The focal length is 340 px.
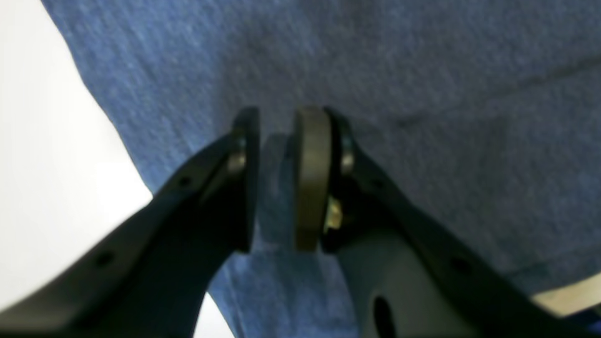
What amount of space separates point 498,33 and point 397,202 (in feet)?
0.34

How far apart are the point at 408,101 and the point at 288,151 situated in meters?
0.06

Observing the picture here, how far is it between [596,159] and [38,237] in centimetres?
24.9

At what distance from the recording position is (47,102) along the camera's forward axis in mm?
132

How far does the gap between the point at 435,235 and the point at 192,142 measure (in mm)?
105

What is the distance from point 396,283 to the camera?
74mm

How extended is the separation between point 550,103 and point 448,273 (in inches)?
4.91

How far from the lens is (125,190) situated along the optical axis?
0.15m

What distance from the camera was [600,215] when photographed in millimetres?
153

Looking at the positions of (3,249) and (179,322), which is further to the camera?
(3,249)

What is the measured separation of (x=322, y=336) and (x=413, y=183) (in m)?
0.08

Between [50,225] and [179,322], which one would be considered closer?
[179,322]

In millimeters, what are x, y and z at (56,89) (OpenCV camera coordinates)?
(-98, -32, 131)

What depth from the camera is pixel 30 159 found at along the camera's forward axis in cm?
13.9

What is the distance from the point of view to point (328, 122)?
0.312 ft

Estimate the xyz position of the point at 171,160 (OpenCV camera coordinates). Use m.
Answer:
(-0.055, -0.004, 0.142)

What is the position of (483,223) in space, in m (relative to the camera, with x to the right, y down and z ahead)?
(0.079, 0.023, 0.150)

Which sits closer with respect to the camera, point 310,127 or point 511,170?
point 310,127

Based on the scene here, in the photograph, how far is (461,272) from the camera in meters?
0.07

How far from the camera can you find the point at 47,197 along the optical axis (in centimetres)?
14.4

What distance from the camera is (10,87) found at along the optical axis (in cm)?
12.9
